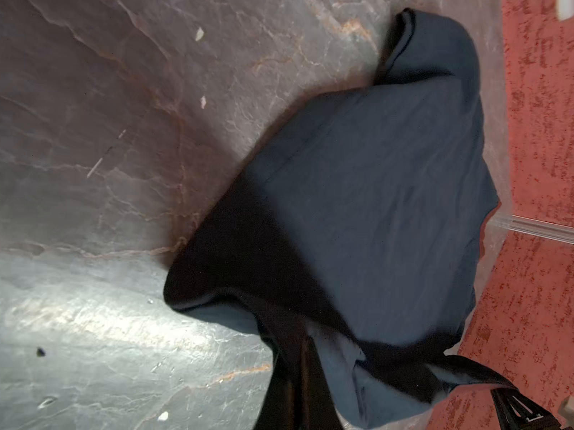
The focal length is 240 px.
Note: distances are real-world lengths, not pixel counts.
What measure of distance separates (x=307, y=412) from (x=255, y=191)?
0.120m

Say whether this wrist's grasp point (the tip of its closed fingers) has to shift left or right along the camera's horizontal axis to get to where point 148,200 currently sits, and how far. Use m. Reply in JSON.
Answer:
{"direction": "left", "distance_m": 0.074}

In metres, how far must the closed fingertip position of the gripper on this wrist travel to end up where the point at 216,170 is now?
0.100

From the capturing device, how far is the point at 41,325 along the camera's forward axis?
11.3 cm

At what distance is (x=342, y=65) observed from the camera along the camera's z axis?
181mm

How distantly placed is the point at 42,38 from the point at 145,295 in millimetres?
112

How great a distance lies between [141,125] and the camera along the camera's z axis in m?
0.118

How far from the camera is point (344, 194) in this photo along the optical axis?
203 millimetres

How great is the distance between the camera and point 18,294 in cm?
10.7

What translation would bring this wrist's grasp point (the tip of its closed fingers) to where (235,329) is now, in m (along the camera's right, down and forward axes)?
(-0.039, 0.024, 0.077)

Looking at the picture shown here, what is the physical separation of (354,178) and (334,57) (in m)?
0.087

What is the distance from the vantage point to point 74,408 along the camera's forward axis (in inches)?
5.09

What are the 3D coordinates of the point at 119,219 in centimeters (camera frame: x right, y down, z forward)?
(-8.1, 0.2, 12.1)

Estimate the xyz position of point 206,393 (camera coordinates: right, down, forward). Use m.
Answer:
(-0.057, 0.120, 0.177)

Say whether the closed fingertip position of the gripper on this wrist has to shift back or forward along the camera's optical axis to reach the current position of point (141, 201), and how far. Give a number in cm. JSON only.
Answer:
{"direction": "forward", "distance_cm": 3.0}

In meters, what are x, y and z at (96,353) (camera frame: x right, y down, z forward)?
(-0.098, 0.067, 0.129)

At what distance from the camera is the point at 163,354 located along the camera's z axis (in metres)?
0.151

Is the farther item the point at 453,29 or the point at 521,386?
the point at 521,386

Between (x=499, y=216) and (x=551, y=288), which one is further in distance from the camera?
(x=551, y=288)

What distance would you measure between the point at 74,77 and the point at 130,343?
12.4 cm

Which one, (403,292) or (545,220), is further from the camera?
(545,220)

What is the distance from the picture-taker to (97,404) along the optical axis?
13.5 cm

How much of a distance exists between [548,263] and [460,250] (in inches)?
19.89

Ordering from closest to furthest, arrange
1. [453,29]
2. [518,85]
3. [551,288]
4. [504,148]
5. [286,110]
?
[286,110] → [453,29] → [518,85] → [504,148] → [551,288]

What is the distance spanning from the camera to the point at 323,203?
0.193 m

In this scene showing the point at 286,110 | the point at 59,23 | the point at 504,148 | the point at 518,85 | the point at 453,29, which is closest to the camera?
the point at 59,23

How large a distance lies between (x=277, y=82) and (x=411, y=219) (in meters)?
0.214
